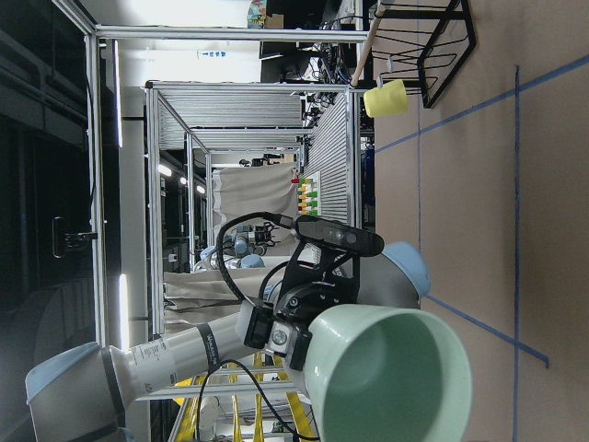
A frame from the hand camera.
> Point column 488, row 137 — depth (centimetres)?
It's roughly 74.4 centimetres from the lens.
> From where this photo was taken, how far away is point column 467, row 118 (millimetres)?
816 millimetres.
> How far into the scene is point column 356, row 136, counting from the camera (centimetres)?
208.2 centimetres or so.
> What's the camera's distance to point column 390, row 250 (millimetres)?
It's roughly 512 millimetres from the lens.
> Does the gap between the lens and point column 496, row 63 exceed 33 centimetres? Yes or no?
Yes.
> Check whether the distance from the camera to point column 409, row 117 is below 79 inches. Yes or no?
Yes.
